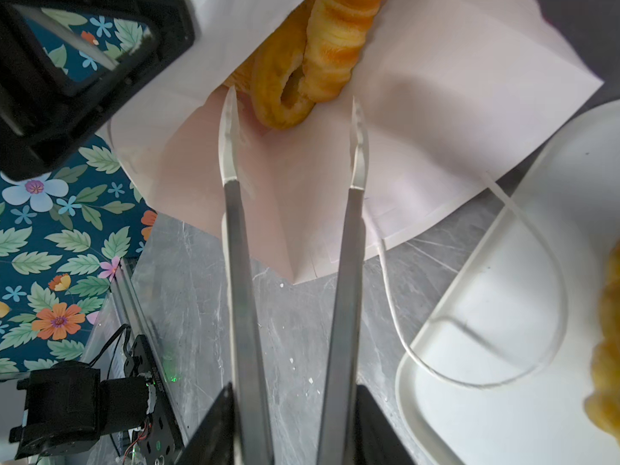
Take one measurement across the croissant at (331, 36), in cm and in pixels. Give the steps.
Physical size ≈ 4.1 cm
Edges: (308, 26), (360, 49)
Size in pixels = √((360 − 308)² + (49 − 26)²) = 57 px
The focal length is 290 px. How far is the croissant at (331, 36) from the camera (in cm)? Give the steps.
Distance from the camera = focal length × physical size / size in pixels = 290 × 4.1 / 57 = 20.9 cm
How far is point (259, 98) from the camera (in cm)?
23.8
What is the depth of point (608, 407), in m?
0.12
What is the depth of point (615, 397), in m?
0.12
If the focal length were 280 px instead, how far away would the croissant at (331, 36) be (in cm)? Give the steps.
Distance from the camera = focal length × physical size / size in pixels = 280 × 4.1 / 57 = 20.1 cm
